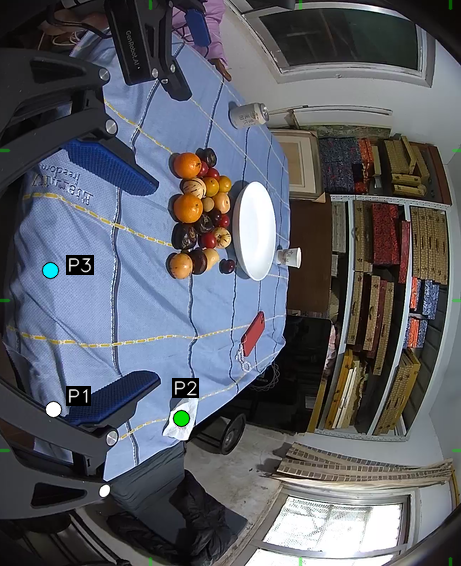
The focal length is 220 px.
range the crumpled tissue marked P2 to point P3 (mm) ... 331
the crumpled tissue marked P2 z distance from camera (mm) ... 346
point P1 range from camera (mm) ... 164
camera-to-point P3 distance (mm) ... 171
